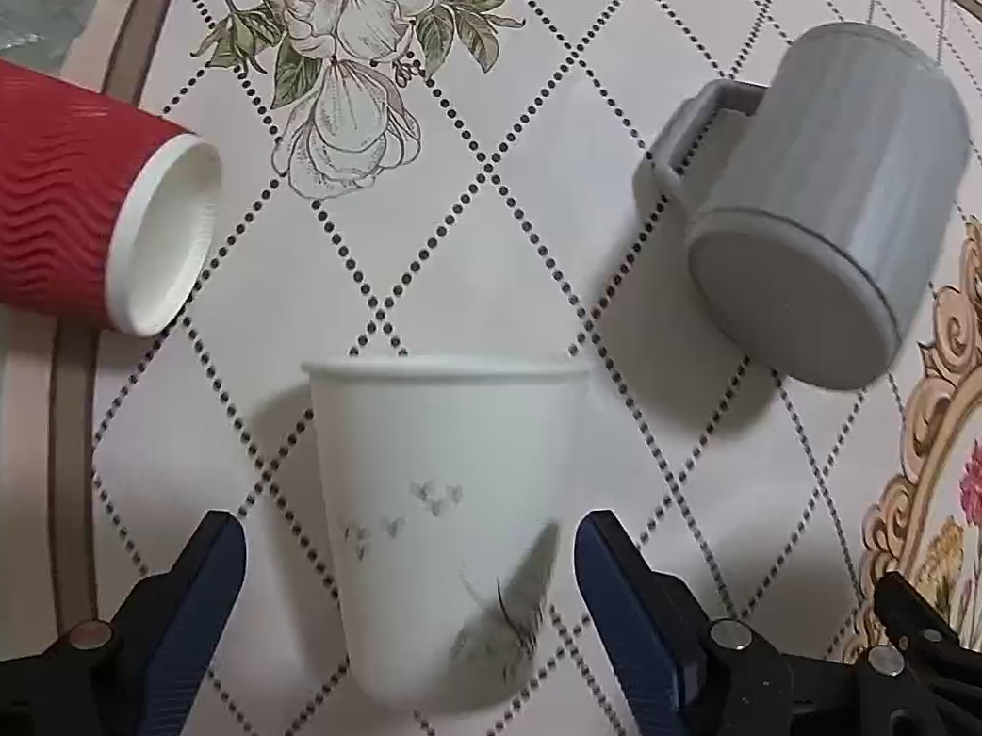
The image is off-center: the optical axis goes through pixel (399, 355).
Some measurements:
**Question:** Where in 3D space is the grey mug, relative to the camera? Use the camera axes x right, y down, z forward and give the answer in mm.
**Answer:** (107, -42, 114)

